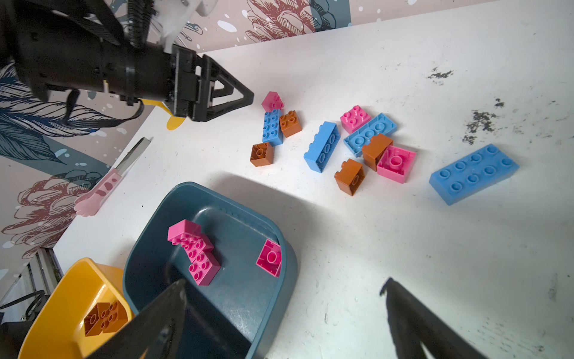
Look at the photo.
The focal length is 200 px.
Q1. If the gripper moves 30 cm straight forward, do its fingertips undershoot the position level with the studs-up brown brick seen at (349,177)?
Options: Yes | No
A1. No

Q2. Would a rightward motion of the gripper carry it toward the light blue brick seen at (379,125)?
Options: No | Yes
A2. Yes

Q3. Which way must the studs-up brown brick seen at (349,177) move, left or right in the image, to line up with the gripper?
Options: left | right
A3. left

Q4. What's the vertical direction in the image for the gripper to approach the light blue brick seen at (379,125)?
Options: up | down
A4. up

